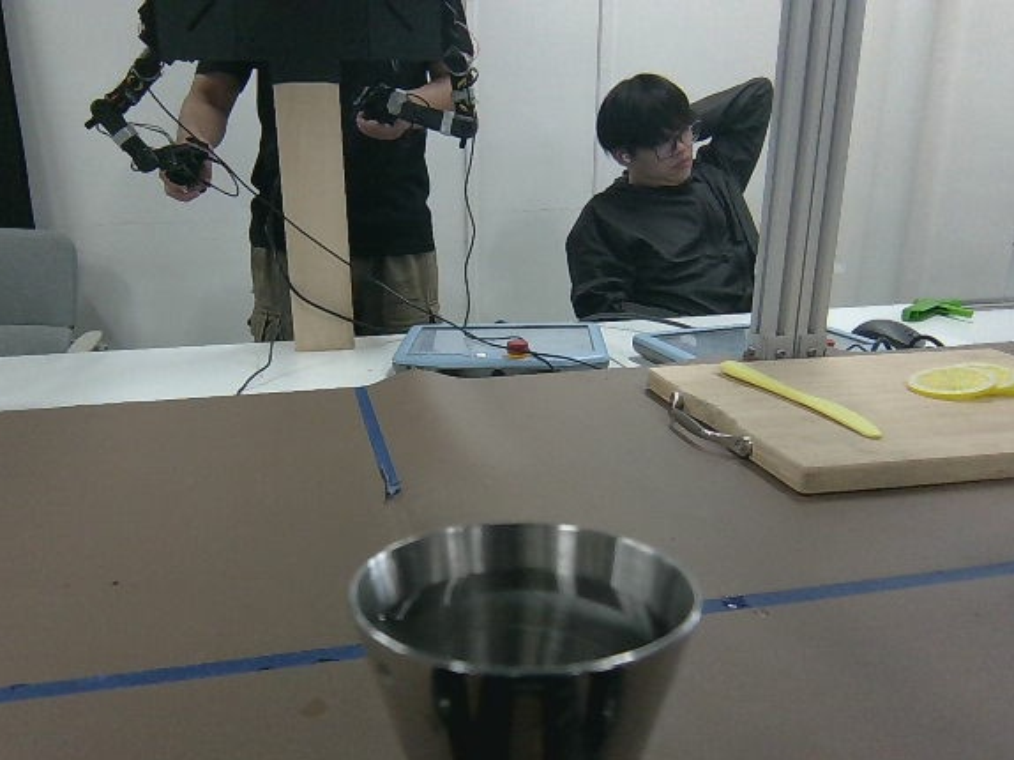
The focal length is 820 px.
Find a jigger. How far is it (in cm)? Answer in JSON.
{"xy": [529, 706], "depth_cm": 15.8}
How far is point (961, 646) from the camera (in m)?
0.33
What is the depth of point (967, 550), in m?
0.41
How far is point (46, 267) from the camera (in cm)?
212.5
